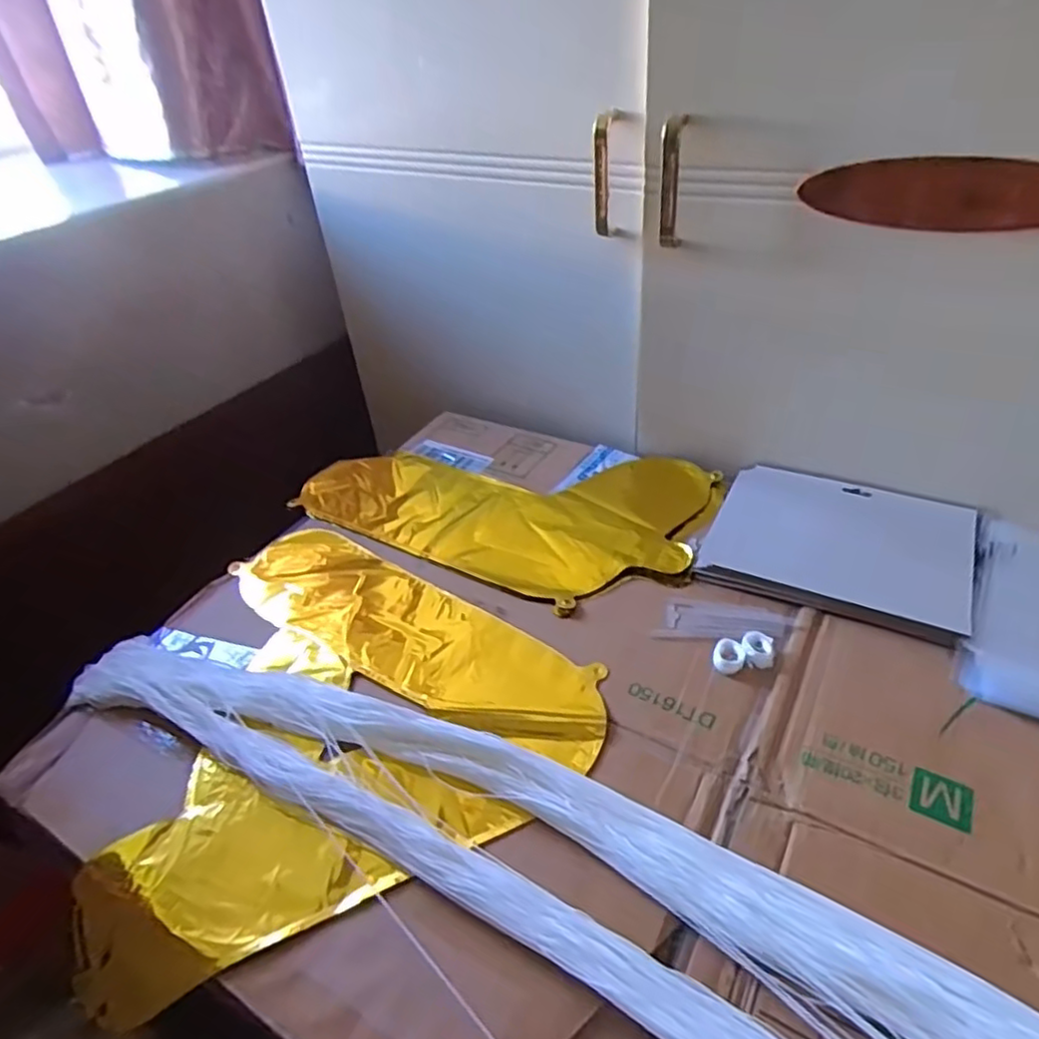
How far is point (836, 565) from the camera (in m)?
0.577
